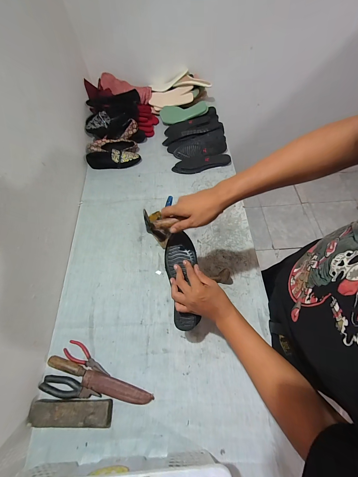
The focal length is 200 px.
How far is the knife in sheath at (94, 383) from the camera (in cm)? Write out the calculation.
Endpoints: (47, 361), (149, 402)
Actual size ≈ 29.8 cm
Size in pixels = √((149 - 47)² + (402 - 361)²) = 110 px
Depth = focal length × actual size / size in pixels = 200 × 29.8 / 110 = 54.2 cm
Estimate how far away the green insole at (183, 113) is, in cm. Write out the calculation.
Endpoints: (159, 116), (208, 109)
Actual size ≈ 25.9 cm
Size in pixels = √((208 - 159)² + (116 - 109)²) = 49 px
Depth = focal length × actual size / size in pixels = 200 × 25.9 / 49 = 105.7 cm
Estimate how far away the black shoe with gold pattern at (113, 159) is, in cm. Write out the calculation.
Endpoints: (86, 160), (141, 158)
Actual size ≈ 25.7 cm
Size in pixels = √((141 - 86)² + (160 - 158)²) = 55 px
Depth = focal length × actual size / size in pixels = 200 × 25.7 / 55 = 93.5 cm
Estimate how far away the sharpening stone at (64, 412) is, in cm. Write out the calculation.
Endpoints: (28, 414), (112, 414)
Actual size ≈ 21.2 cm
Size in pixels = 112 - 28 = 84 px
Depth = focal length × actual size / size in pixels = 200 × 21.2 / 84 = 50.5 cm
